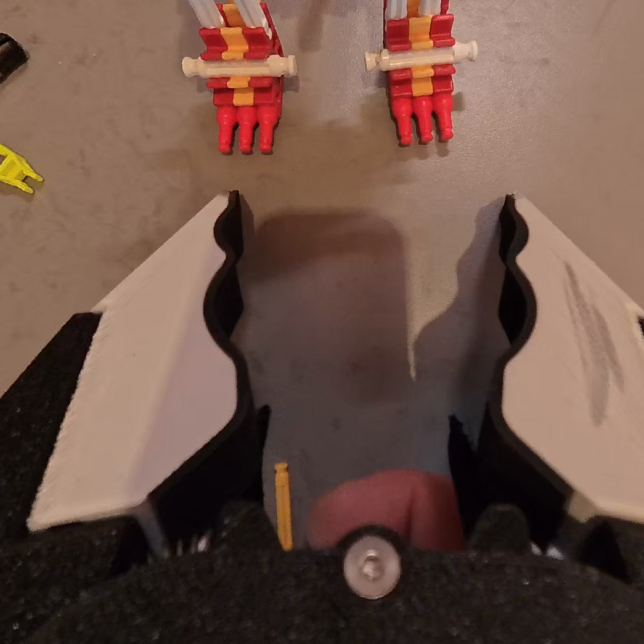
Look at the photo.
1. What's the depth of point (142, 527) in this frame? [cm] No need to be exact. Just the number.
7
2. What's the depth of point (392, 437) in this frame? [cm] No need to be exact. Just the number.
14
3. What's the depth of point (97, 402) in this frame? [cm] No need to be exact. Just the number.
8
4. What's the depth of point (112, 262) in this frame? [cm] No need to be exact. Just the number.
16
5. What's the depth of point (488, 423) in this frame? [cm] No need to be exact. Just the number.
8
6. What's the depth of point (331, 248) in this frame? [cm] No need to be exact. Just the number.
15
